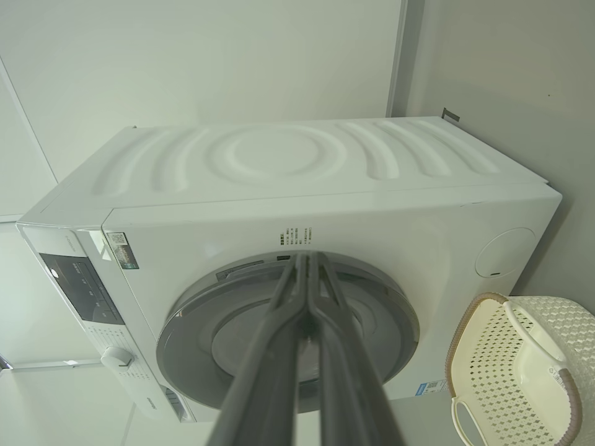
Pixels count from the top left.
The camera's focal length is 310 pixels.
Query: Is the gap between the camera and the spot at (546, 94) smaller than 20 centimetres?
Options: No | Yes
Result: No
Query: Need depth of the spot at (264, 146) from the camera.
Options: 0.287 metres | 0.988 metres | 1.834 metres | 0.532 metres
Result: 0.532 metres
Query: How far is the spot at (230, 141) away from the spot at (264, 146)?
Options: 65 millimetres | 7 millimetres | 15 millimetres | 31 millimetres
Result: 65 millimetres
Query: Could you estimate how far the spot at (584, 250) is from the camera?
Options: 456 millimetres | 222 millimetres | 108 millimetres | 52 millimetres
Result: 456 millimetres
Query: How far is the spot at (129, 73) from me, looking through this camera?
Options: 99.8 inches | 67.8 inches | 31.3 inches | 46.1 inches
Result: 31.3 inches
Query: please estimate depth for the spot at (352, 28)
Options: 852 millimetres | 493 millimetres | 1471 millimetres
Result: 852 millimetres
